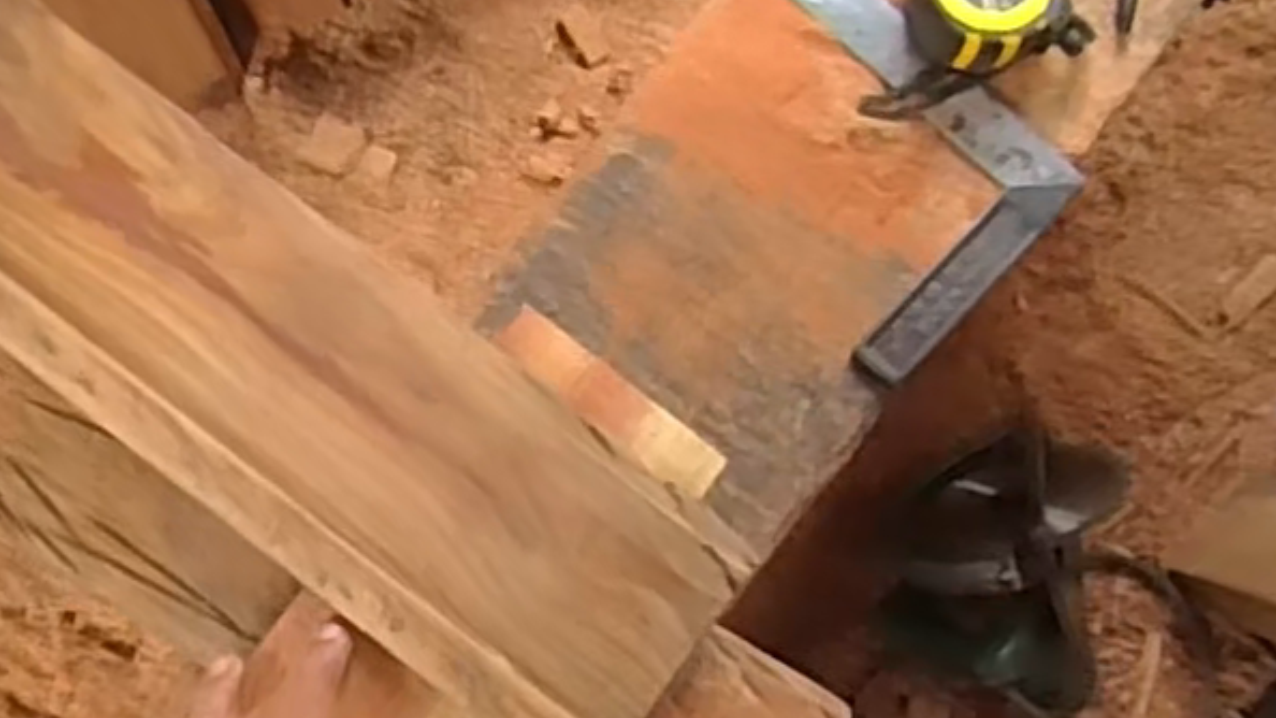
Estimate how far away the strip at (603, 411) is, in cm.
57.1
